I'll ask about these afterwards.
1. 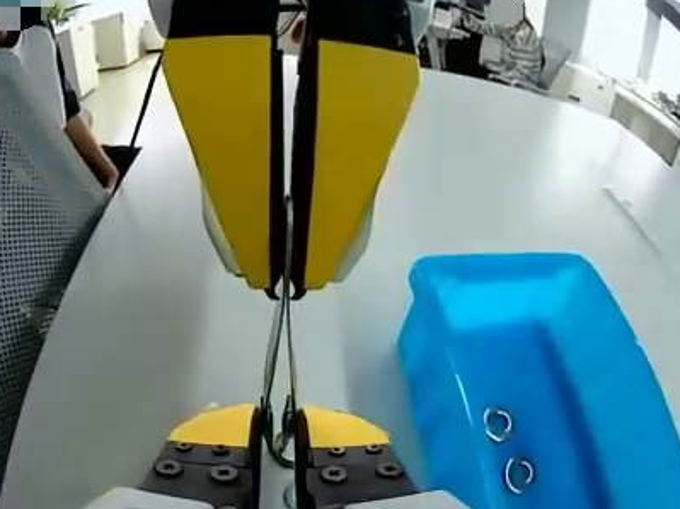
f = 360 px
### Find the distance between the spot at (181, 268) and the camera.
20.3cm

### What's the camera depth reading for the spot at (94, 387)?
13.6cm

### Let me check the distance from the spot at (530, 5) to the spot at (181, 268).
455.8cm

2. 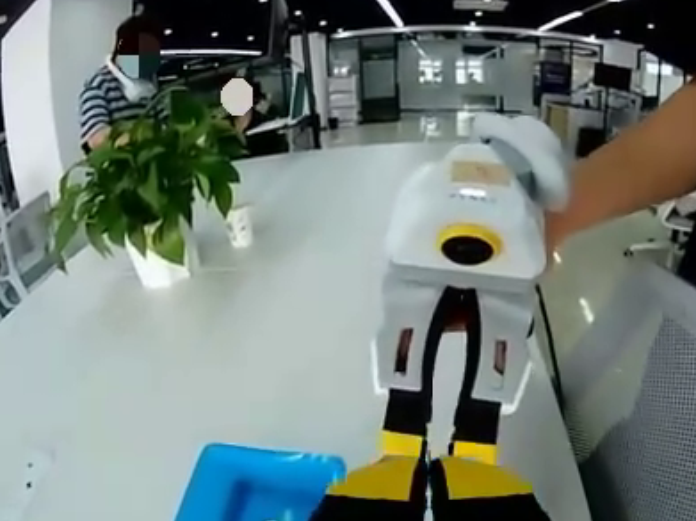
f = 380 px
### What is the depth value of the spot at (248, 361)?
43.6cm

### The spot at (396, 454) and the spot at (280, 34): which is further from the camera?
the spot at (280, 34)

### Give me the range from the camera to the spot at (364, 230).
75.4cm

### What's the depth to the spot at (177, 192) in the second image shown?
56.3cm

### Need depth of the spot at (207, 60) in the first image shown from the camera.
5.5cm

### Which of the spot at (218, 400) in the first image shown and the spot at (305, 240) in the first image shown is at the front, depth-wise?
the spot at (305, 240) in the first image shown

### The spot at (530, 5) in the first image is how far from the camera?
293.7cm

